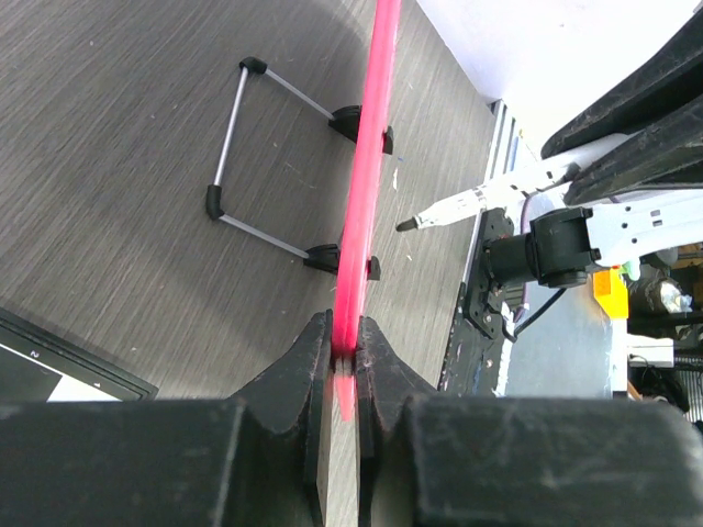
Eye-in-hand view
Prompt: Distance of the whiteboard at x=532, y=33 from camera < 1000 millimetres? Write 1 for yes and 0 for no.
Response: 1

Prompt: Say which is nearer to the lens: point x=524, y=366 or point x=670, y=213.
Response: point x=670, y=213

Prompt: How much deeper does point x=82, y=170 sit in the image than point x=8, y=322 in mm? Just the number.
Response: 59

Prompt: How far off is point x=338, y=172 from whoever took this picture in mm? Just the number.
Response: 468

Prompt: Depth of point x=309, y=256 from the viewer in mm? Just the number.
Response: 415

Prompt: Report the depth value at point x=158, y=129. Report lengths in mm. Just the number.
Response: 339

